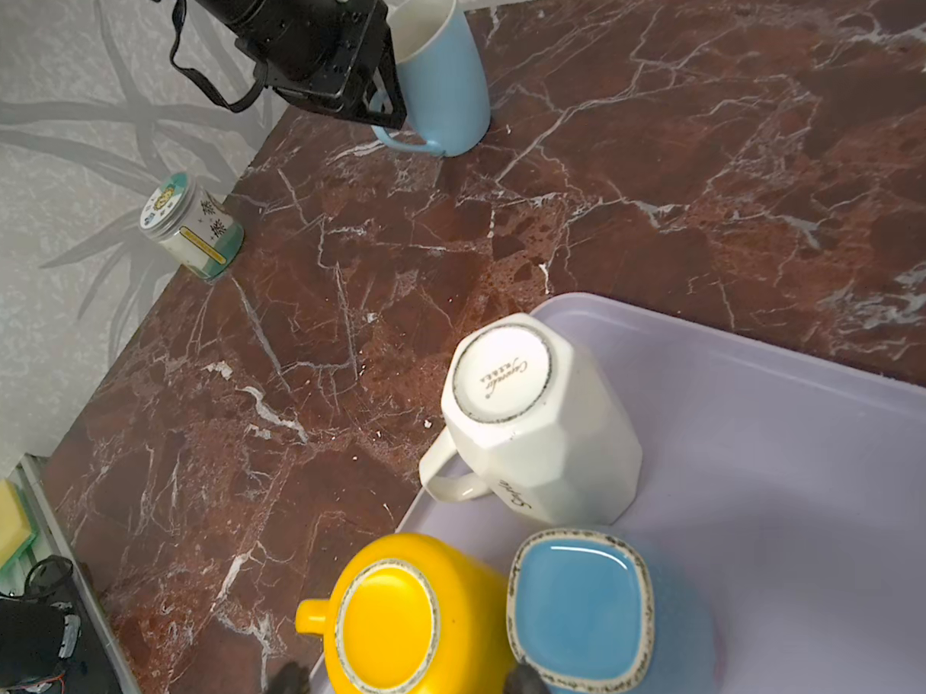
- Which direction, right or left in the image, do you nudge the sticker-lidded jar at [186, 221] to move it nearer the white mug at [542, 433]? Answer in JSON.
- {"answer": "right"}
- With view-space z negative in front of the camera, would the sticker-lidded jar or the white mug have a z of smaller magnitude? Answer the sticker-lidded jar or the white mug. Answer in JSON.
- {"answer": "the white mug"}
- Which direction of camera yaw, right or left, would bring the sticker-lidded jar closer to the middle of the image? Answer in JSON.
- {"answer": "left"}
